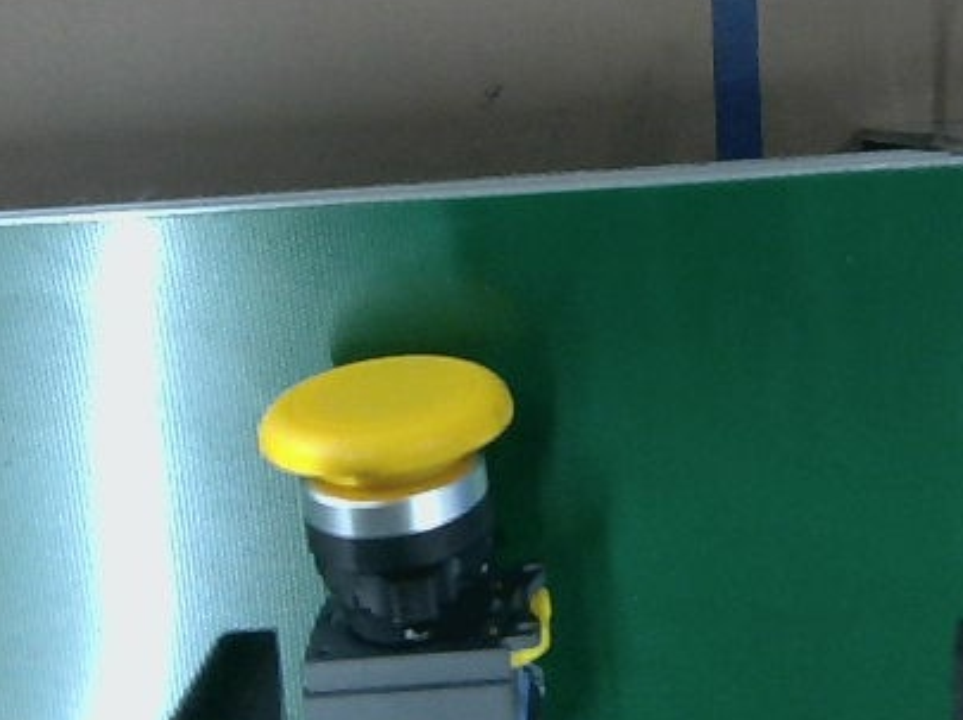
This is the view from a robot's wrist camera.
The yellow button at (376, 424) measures 3.8 centimeters across.
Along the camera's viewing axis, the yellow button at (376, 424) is 16.8 centimeters out.
